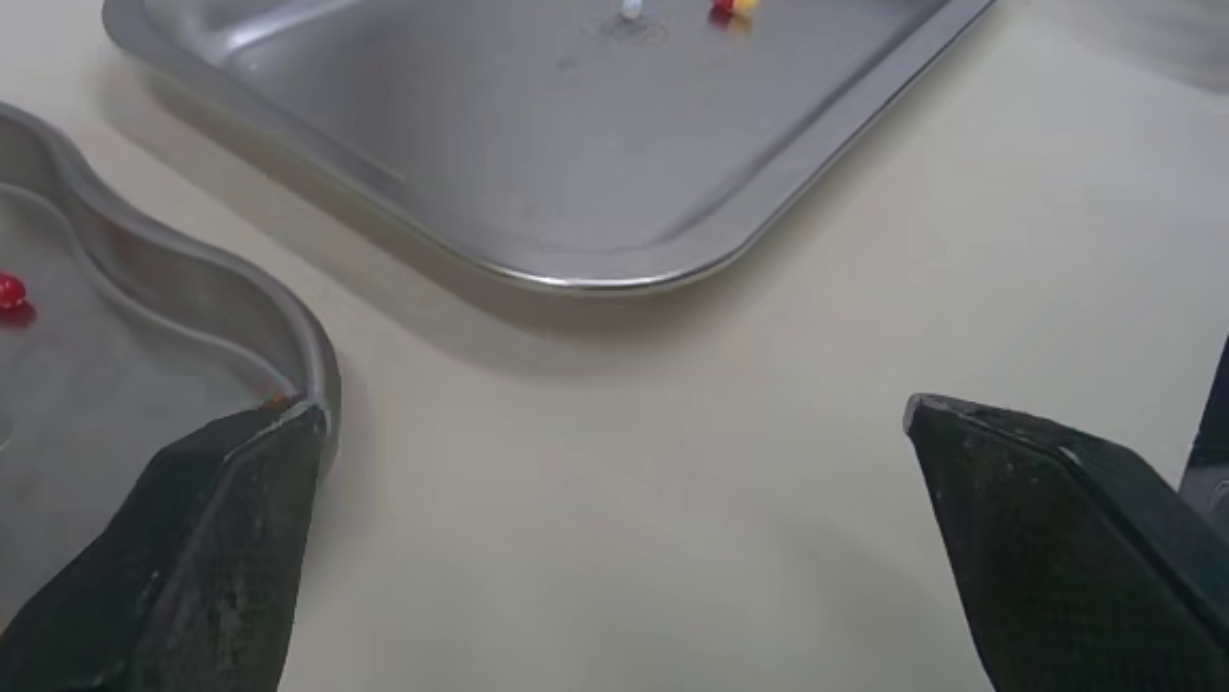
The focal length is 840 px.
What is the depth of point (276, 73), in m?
0.265
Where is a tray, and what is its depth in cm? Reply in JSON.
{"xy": [577, 148], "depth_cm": 24.8}
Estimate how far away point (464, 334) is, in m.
0.189
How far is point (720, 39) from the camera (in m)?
0.303
